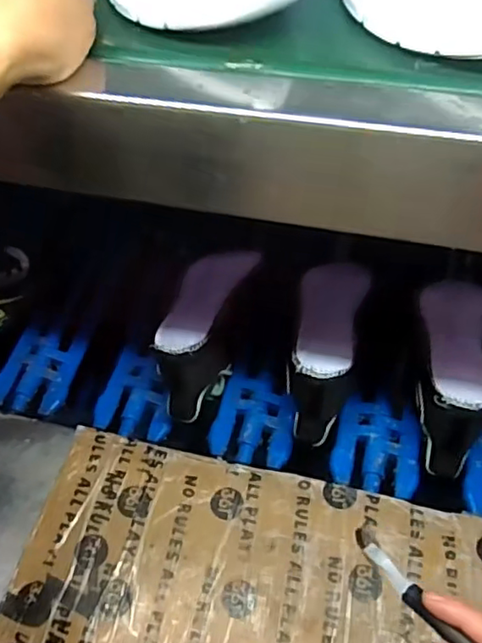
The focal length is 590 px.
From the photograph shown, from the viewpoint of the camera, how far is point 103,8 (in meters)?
0.427

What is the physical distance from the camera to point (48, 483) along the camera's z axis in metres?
0.597

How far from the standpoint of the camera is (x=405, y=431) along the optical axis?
678 mm

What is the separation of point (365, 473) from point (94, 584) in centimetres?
30.6

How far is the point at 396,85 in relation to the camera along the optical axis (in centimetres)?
35.7

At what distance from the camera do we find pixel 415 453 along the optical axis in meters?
0.663

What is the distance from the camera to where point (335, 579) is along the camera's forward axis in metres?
0.540

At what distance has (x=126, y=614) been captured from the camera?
1.706ft

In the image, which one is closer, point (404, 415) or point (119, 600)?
point (119, 600)

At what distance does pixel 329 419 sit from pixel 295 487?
85 millimetres

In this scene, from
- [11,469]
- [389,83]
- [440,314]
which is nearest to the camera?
[389,83]

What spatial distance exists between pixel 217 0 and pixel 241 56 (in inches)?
1.62

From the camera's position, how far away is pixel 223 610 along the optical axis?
0.525m

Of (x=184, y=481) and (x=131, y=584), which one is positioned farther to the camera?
(x=184, y=481)

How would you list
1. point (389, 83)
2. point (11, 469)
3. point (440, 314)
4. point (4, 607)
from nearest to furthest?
point (389, 83) → point (4, 607) → point (11, 469) → point (440, 314)

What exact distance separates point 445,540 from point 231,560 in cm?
20.4

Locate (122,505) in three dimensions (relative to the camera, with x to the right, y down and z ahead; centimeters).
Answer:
(-12.1, 18.8, 58.3)

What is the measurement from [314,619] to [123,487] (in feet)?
0.734

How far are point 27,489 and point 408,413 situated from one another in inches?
16.89

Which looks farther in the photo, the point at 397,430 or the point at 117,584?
the point at 397,430

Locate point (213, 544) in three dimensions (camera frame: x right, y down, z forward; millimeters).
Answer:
(-27, 216, 558)

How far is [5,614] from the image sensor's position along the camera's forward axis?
521 millimetres

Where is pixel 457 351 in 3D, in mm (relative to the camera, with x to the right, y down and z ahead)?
(224, 34, 640)
